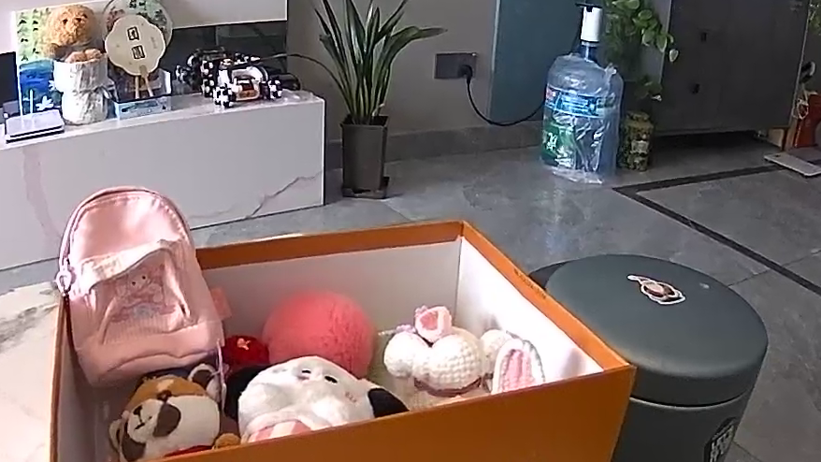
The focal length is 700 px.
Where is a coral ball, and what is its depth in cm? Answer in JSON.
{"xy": [310, 324], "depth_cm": 48.1}
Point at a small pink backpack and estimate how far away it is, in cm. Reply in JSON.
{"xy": [135, 286], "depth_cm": 42.0}
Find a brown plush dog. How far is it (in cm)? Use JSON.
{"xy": [170, 413], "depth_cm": 37.8}
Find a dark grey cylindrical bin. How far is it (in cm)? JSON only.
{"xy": [690, 337], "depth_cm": 63.6}
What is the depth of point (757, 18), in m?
2.519
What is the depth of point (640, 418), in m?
0.631
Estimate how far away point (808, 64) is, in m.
2.982
